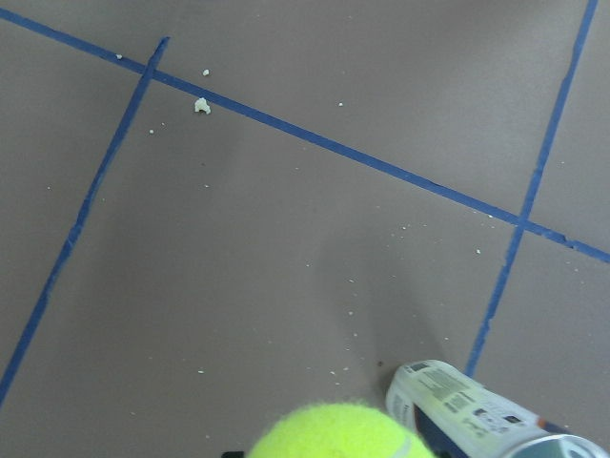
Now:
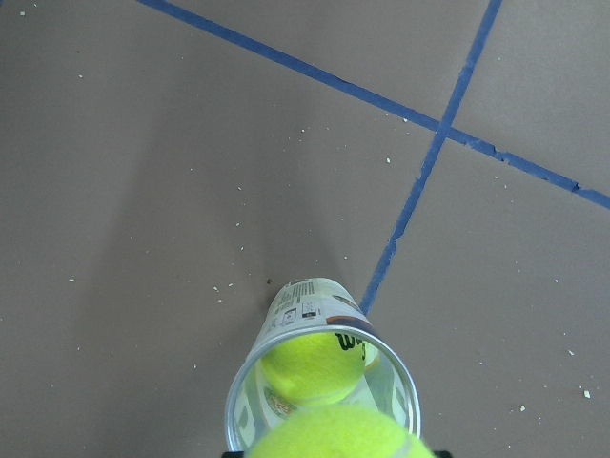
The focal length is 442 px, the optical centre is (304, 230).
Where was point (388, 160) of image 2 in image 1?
[478, 251]
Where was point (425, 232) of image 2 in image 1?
[513, 312]
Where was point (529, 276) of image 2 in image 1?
[601, 346]
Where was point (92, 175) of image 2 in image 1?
[218, 273]
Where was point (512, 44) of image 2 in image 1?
[572, 150]
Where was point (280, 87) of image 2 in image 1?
[382, 191]
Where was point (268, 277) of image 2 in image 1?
[379, 359]
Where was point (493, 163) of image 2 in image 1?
[564, 250]
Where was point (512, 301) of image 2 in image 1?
[589, 370]
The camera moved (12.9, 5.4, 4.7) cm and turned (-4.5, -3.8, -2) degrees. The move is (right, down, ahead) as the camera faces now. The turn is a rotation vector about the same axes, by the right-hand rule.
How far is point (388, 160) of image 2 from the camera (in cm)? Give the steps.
In image 1: (478, 251)
Lens distortion: small
With the camera's turn undone = (478, 251) rotated by (4.5, 3.8, 2) degrees = (512, 223)
Disparity in x = 512 - 388 = 124 px
Pixels from centre = 512 - 304 = 208 px
Depth = (focal length · move right - pixels from centre · move ahead) / disparity = (442 · 12.9 - 208 · 4.7) / 124 = (5701.8 - 977.6) / 124 = 4724.2 / 124 = 38.1 cm
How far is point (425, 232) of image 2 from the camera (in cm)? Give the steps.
In image 1: (513, 312)
Lens distortion: small
With the camera's turn undone = (513, 312) rotated by (4.5, 3.8, 2) degrees = (545, 287)
Disparity in x = 545 - 425 = 120 px
Pixels from centre = 545 - 304 = 241 px
Depth = (focal length · move right - pixels from centre · move ahead) / disparity = (442 · 12.9 - 241 · 4.7) / 120 = (5701.8 - 1132.7) / 120 = 4569.1 / 120 = 38.1 cm
